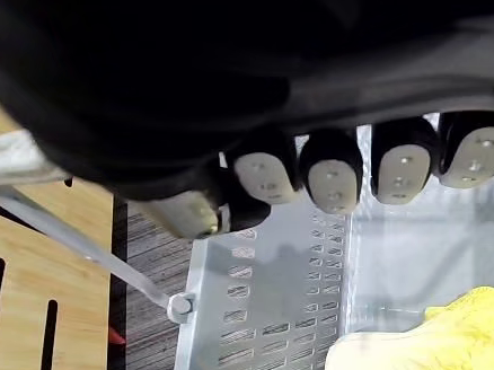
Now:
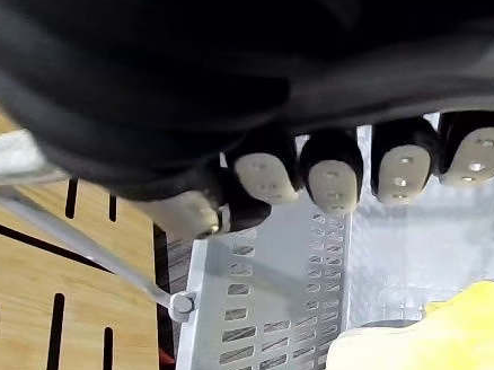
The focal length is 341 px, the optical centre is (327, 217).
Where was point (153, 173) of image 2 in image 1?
on the gripper
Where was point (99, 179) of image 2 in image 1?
on the gripper
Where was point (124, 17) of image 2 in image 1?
on the gripper
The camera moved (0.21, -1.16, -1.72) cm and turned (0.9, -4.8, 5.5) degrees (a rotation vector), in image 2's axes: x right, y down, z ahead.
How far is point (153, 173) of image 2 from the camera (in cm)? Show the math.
Match in image 1: it moves with the camera, so can't triangulate
Estimated depth ≈ 6.8 cm
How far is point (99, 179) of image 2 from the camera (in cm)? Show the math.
Match in image 1: it moves with the camera, so can't triangulate
Estimated depth ≈ 6.9 cm
